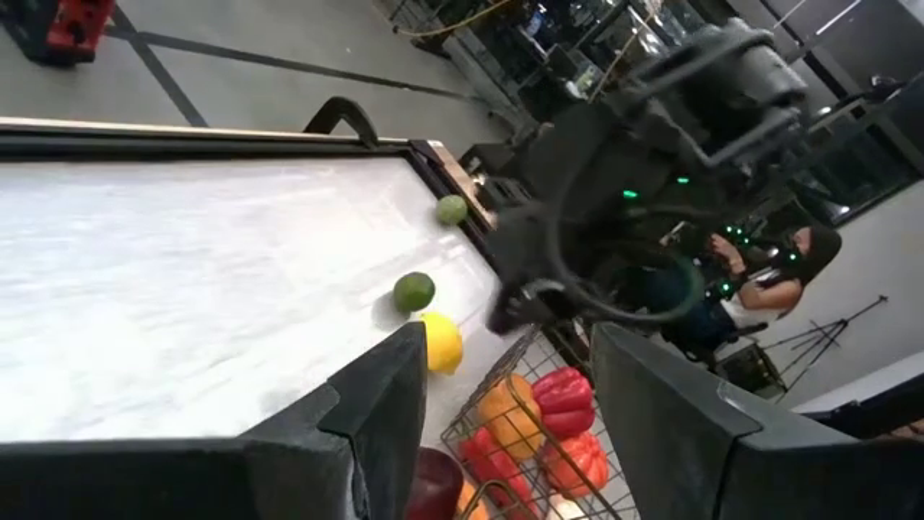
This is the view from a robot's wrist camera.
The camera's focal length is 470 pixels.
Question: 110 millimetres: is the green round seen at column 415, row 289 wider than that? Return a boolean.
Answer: false

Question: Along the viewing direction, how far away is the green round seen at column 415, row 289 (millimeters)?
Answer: 537 millimetres

